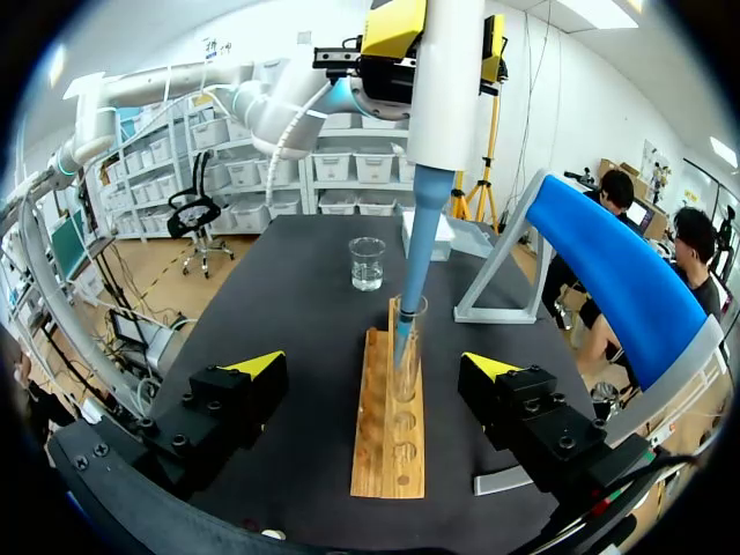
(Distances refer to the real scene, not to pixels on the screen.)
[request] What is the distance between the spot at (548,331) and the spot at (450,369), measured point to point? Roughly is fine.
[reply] around 9in
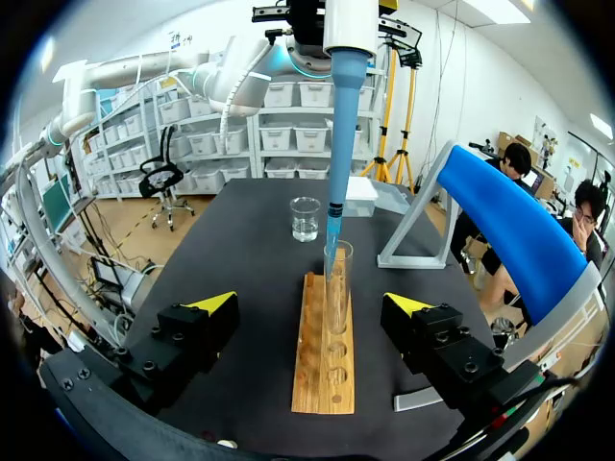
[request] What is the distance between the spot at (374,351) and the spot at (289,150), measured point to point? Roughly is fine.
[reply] around 71in
